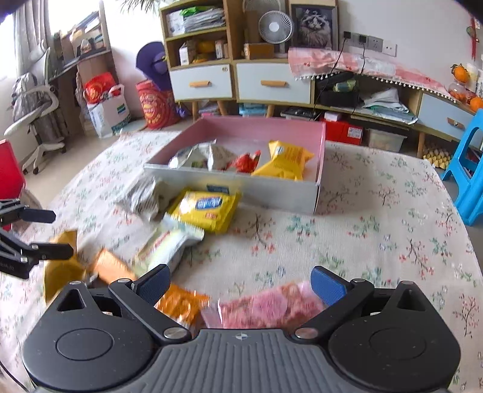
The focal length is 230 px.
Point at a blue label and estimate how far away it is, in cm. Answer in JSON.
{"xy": [212, 202], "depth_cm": 26.4}
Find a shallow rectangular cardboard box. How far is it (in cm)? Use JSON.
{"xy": [242, 135], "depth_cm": 43.3}
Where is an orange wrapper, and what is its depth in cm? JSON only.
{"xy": [109, 267], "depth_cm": 22.3}
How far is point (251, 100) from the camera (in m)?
1.04
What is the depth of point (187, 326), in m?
0.17
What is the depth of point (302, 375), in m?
0.04
